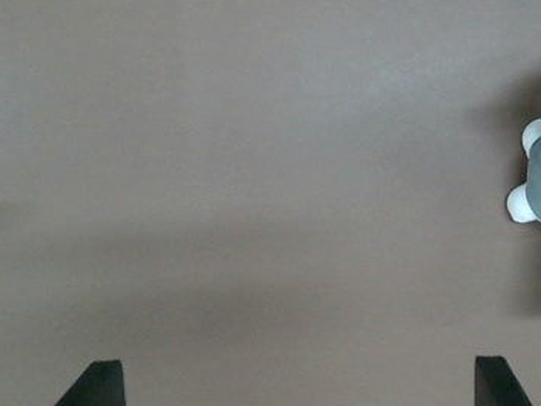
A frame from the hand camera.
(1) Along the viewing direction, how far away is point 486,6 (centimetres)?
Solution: approximately 60.1 centimeters
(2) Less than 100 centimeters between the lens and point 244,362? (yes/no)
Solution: yes
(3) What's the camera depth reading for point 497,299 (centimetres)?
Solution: approximately 63.7 centimeters
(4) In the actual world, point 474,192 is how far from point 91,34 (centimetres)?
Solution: approximately 44.0 centimeters
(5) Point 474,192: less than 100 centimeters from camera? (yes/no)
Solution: yes
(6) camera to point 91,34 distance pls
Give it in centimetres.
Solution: approximately 63.0 centimeters
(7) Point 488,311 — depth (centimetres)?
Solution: approximately 63.9 centimeters
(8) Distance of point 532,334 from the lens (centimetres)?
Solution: approximately 63.9 centimeters
